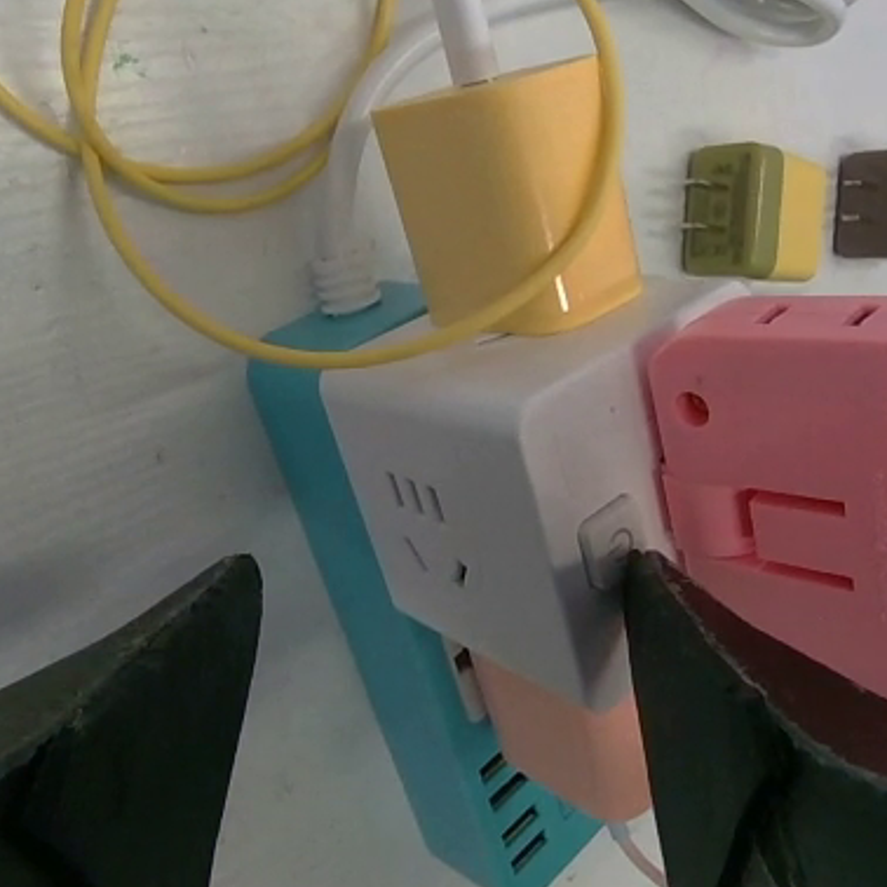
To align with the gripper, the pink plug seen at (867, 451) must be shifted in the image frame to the left.
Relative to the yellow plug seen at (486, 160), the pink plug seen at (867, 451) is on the right in the image.
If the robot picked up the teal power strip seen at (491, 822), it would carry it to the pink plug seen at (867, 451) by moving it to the right in the frame.
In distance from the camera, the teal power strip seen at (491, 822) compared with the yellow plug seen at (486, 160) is farther.
